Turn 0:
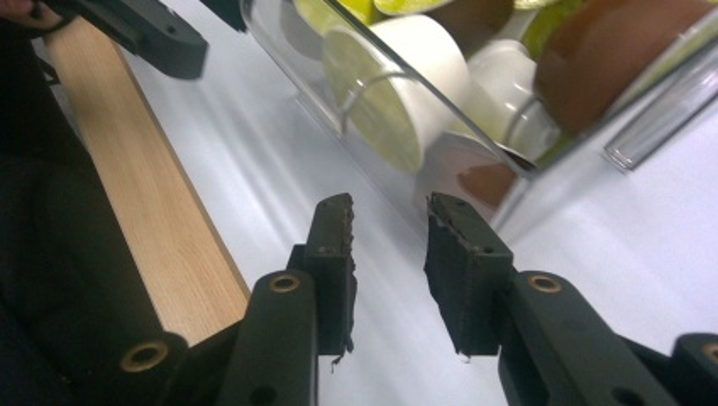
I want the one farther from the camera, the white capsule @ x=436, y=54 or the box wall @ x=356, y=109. box wall
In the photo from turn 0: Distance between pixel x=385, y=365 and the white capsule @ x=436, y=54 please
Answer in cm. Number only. 11.6
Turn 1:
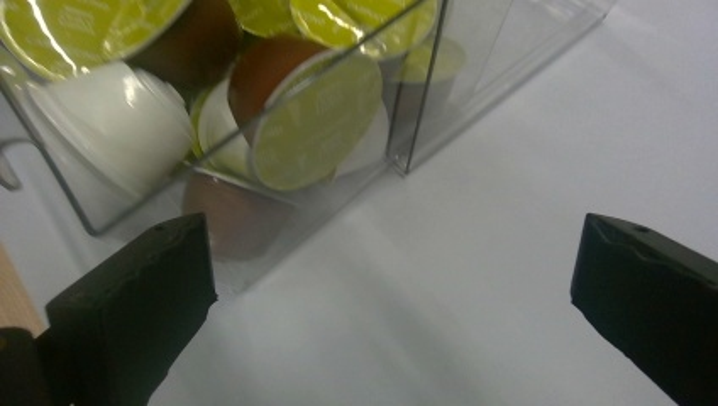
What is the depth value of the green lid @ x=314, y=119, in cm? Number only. 11.3
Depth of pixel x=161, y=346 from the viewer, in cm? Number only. 6.7
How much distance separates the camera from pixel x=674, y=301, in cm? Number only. 6.2
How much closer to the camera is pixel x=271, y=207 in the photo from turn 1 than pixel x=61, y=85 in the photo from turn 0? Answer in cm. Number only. 11.5
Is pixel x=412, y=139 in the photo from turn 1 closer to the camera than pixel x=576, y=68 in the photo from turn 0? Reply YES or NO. NO
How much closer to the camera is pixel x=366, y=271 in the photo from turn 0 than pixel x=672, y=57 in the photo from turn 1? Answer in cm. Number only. 7.0
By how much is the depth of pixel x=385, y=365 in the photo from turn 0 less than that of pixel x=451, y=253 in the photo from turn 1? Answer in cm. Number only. 3.4
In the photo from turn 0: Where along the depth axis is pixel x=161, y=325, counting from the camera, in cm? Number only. 18.1
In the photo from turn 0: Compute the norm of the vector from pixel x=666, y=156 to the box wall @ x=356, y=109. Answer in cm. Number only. 16.2
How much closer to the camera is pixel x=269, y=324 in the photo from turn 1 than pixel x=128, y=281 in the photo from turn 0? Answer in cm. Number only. 3.8
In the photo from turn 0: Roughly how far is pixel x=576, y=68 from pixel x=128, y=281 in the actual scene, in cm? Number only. 23.1
